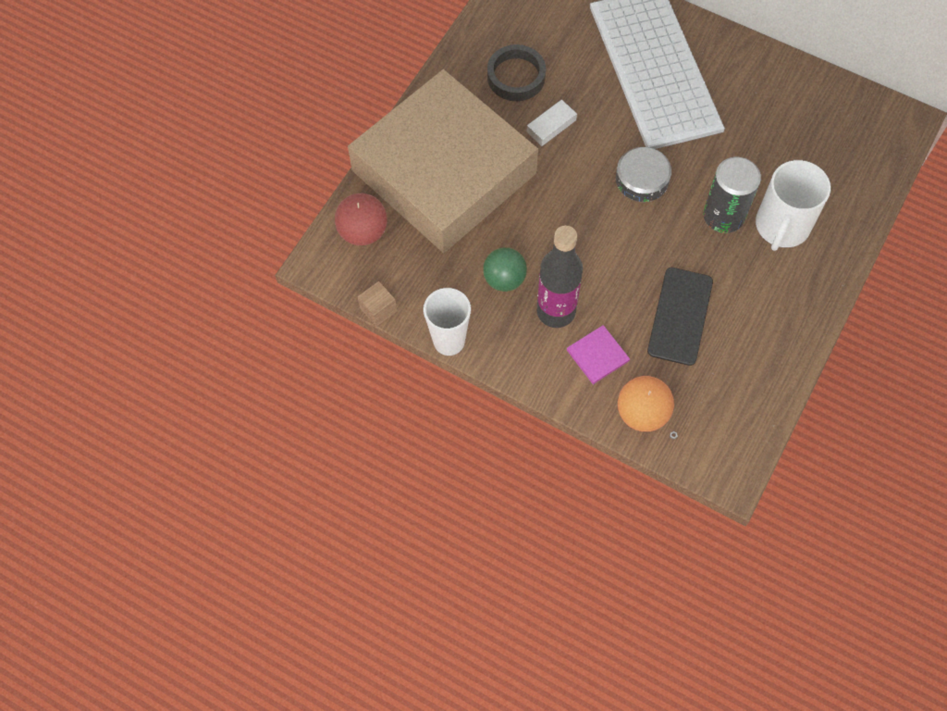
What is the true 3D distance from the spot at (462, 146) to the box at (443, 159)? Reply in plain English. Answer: Roughly 4 centimetres in a straight line.
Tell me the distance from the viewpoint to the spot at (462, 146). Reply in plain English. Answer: Maybe 184 centimetres.
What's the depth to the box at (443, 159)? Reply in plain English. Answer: Close to 183 centimetres.
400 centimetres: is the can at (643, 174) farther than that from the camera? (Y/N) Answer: N
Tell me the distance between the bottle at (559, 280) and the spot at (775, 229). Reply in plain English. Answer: I'd say 38 centimetres.
